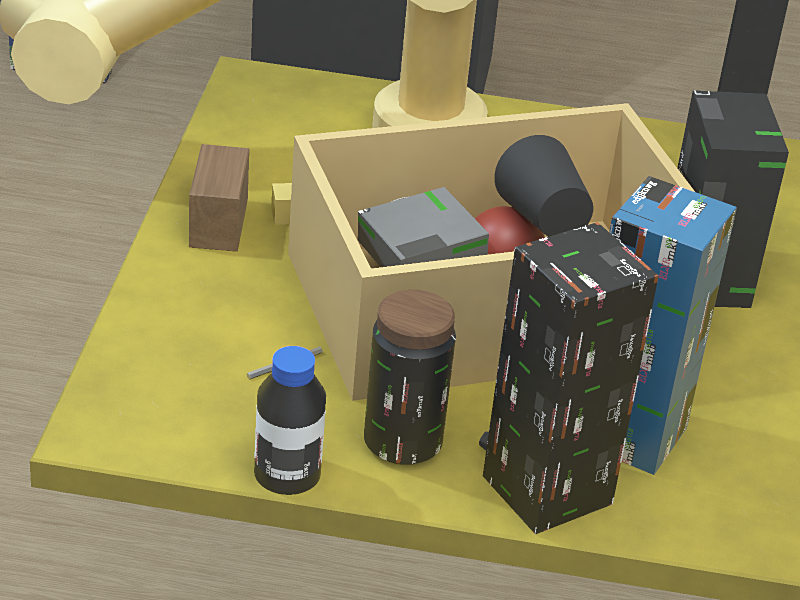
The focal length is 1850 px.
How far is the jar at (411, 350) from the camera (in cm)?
141.4
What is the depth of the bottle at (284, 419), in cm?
133.3
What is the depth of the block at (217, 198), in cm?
170.6
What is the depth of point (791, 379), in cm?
151.1
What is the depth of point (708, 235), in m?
1.292
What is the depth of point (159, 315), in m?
1.514
